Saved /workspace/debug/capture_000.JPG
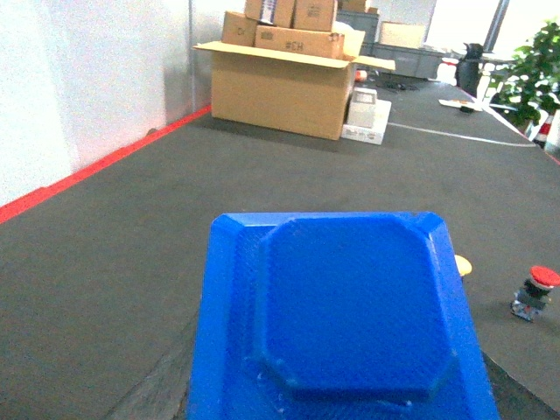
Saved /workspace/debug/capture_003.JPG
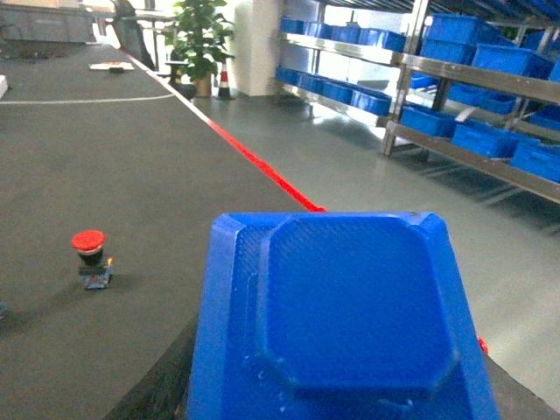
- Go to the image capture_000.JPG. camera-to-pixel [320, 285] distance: 2.5in
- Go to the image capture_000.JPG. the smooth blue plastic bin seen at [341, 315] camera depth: 2.5in
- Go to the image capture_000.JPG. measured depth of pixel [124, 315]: 18.3in
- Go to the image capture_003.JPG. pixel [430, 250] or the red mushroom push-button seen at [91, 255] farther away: the red mushroom push-button seen at [91, 255]
